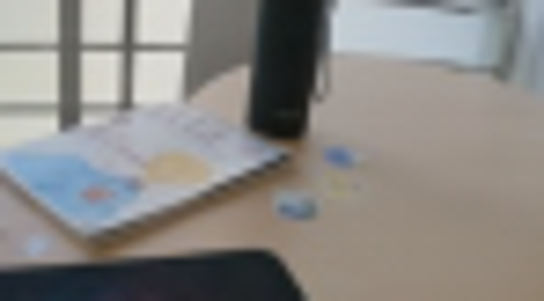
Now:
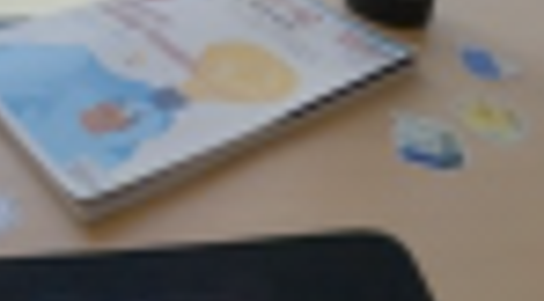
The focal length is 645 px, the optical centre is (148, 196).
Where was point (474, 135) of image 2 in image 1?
[327, 200]
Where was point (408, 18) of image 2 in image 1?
[288, 131]
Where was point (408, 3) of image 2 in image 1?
[288, 122]
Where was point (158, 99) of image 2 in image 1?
[127, 184]
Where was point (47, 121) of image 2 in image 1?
[61, 195]
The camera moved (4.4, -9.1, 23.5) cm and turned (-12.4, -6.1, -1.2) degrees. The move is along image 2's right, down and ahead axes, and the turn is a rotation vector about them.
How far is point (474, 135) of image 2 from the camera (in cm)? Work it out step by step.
Same point in image 1: (327, 200)
Lens distortion: too large to triangulate
Depth by eye ≈ 39.3 cm
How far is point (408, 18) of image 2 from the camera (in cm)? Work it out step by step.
Same point in image 1: (288, 131)
Lens distortion: too large to triangulate
Depth by eye ≈ 49.4 cm
